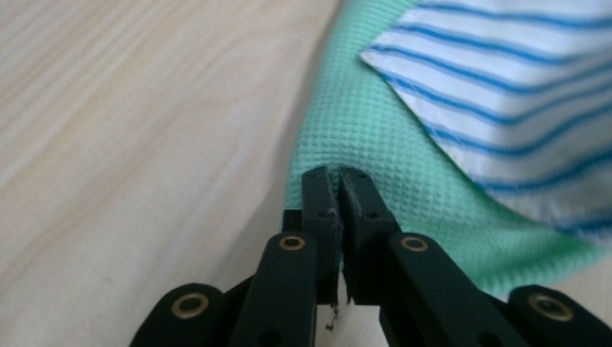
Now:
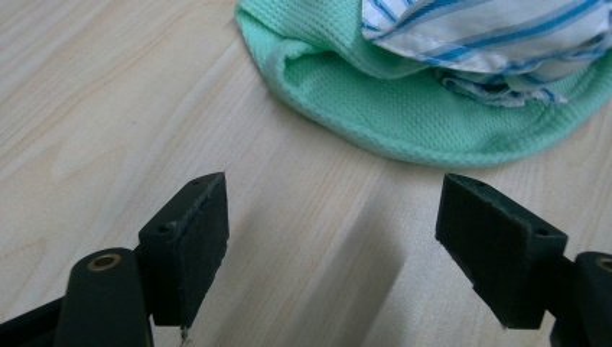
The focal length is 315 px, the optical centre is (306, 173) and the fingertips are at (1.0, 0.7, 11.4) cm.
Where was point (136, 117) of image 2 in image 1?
[113, 273]
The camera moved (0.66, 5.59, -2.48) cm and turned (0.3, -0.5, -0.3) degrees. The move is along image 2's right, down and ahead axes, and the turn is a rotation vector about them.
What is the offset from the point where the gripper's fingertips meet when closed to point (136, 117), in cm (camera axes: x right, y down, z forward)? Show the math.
Match in image 1: (113, 273)
Lens distortion: small
With the camera's turn undone = (113, 273) rotated by (-0.3, 0.5, 0.3) degrees = (116, 273)
Parallax in y = 273 - 117 = 156 px
Pixels from centre = 273 - 173 = 100 px
Depth = (focal length × move down - pixels from centre × move ahead) / parallax = (315 × 5.59 - 100 × (-2.48)) / 156 = (1760.85 - (-248)) / 156 = 2008.85 / 156 = 12.9 cm
Right of the camera = (x - centre x) × depth / focal length = (136 - 306) × 12.9 / 315 = -7.0 cm
Down from the camera = (y - centre y) × depth / focal length = (117 - 173) × 12.9 / 315 = -2.3 cm
From the fingertips = (right, down, depth) - fingertips = (-7.0, -2.3, 12.9) - (1.0, 0.7, 11.4) = (-8.0, -3.0, 1.5) cm
Is that point where the fingertips would close? no
